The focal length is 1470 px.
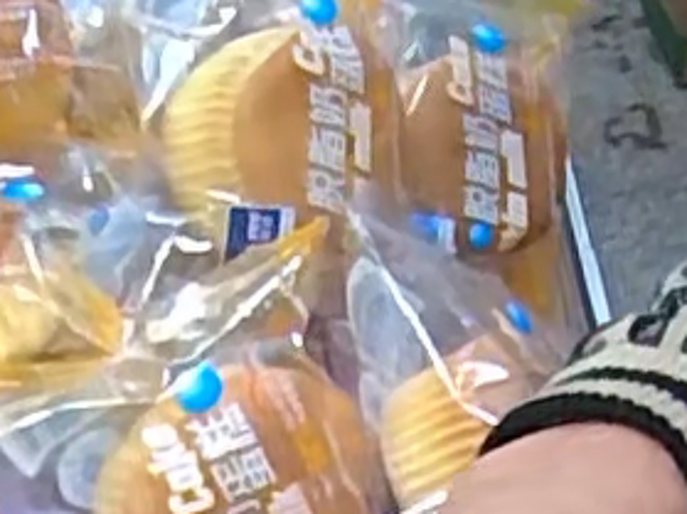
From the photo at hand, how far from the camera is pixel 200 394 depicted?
37.1 cm

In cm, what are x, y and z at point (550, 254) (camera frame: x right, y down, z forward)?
(7.3, -0.1, 51.8)

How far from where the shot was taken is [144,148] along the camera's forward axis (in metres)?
0.449

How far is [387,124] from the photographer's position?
17.92 inches

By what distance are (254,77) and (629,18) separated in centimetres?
170.5

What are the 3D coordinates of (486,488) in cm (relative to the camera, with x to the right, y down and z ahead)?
(2.9, 4.6, 29.4)

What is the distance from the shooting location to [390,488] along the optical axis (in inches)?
15.63

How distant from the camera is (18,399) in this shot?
381 mm

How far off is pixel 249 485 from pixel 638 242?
1.453m

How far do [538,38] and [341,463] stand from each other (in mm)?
214

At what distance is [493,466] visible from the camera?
0.309 meters

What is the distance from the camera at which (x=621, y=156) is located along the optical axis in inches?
73.03

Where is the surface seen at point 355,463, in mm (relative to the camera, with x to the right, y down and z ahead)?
(4, 54, 393)

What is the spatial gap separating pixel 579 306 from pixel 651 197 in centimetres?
131.9

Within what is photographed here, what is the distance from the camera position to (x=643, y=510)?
287 millimetres

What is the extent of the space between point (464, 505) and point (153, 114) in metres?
0.199

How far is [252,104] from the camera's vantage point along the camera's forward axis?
0.416 meters
